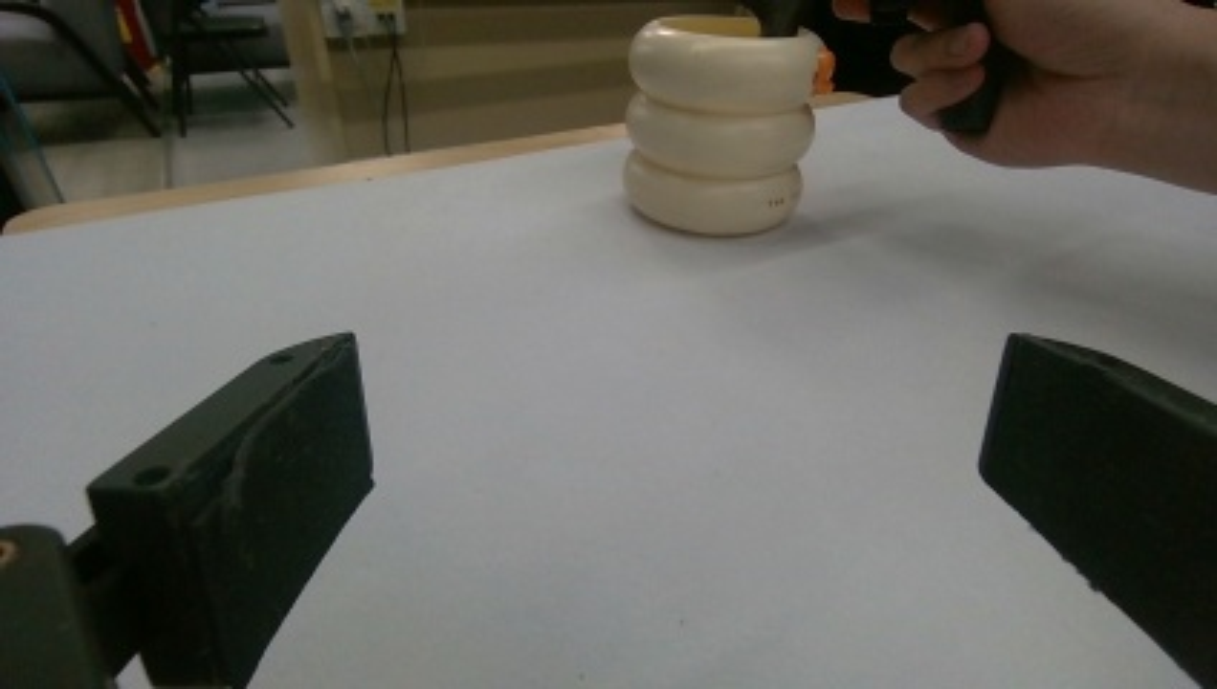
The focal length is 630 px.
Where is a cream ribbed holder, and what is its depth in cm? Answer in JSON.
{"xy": [721, 119], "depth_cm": 30.5}
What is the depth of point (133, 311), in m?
0.261
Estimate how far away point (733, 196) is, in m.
0.324
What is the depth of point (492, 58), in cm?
153.3
